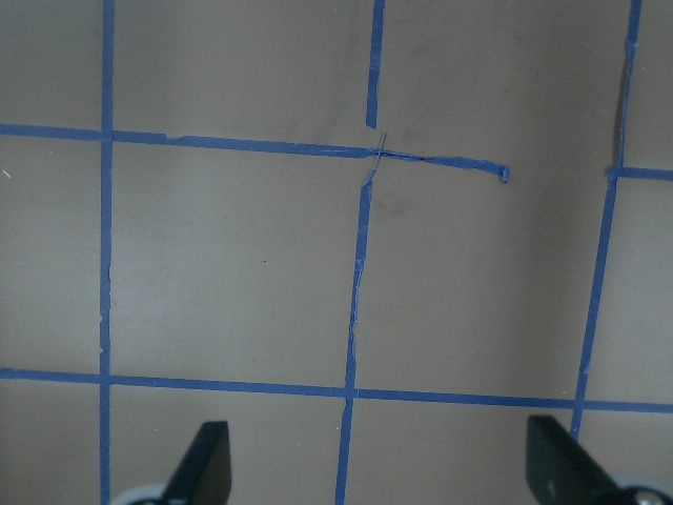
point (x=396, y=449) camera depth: 19.8 inches
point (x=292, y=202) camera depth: 18.2 inches
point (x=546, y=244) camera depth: 18.7 inches
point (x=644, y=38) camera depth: 17.7 inches
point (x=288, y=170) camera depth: 18.1 inches
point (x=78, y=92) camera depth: 17.5 inches
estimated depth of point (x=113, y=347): 18.9 inches
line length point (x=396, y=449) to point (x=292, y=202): 10.8 inches
